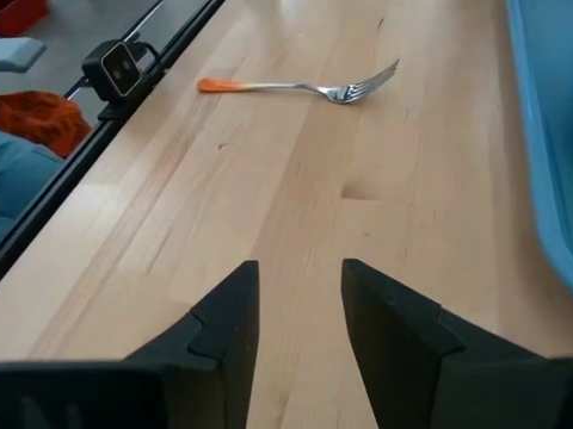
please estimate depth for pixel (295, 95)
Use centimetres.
35.5 cm
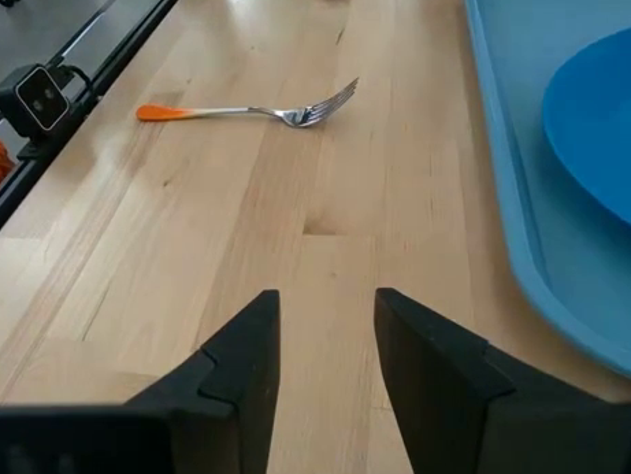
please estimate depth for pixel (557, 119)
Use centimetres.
27.5 cm
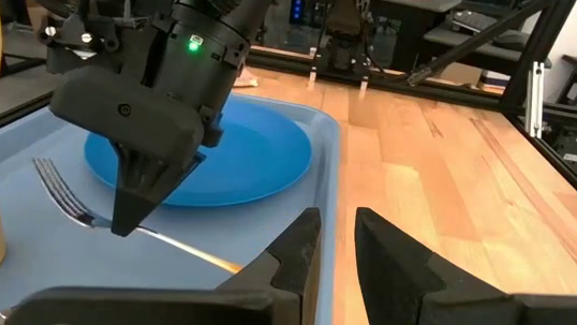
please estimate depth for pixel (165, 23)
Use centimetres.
20.5 cm
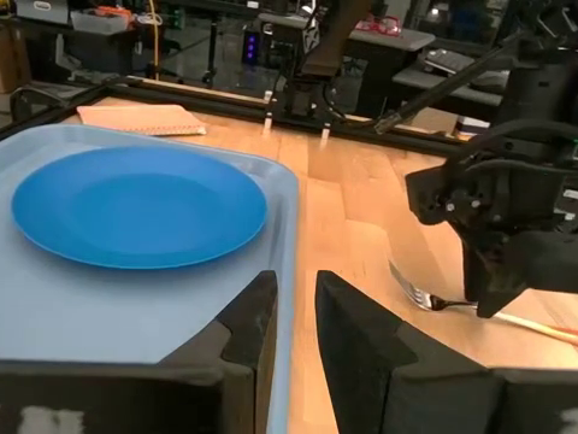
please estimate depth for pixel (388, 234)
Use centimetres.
46.9 cm
